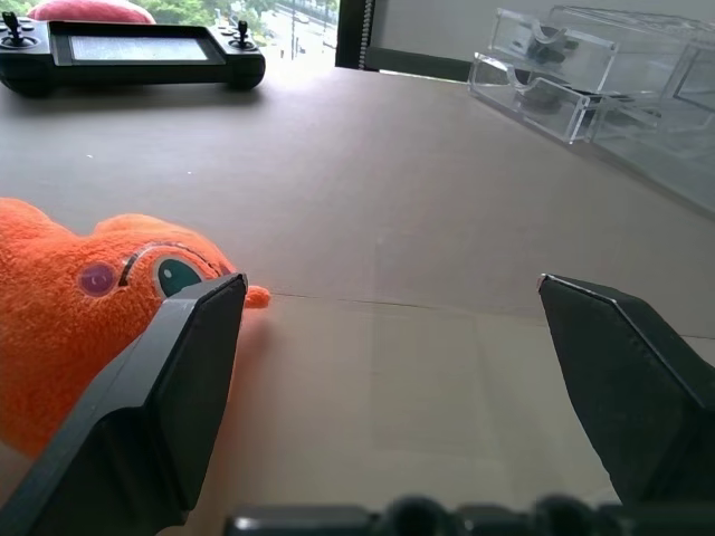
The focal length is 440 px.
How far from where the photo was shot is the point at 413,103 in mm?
463

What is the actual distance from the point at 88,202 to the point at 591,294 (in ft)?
0.81

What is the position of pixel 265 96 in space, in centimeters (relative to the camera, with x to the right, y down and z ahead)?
(-8.9, -16.7, 42.1)

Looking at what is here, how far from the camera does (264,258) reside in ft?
0.72

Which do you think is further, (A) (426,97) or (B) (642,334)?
(A) (426,97)

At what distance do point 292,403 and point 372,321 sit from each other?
5.6 centimetres

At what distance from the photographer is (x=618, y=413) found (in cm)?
7.5

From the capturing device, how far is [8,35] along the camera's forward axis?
33.6 centimetres

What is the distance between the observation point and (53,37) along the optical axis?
1.210 ft

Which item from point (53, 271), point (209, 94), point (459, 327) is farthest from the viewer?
point (209, 94)

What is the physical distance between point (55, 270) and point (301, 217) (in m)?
0.14

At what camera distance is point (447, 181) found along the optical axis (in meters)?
0.31

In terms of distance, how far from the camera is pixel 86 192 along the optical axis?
24.1 centimetres

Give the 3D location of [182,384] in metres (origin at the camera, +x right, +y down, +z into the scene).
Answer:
(-0.028, 0.018, 0.069)

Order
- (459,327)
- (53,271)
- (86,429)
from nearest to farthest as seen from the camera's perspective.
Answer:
(86,429), (53,271), (459,327)

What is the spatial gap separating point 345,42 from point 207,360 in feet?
2.77

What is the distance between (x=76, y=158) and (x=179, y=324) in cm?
26.0

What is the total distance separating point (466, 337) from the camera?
19.1 cm

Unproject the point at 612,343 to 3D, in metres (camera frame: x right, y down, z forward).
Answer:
(0.045, 0.013, 0.077)

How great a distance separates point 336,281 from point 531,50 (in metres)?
0.39

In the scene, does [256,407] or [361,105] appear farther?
[361,105]

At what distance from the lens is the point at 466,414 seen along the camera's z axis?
0.520ft

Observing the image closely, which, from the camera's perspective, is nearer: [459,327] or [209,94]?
[459,327]
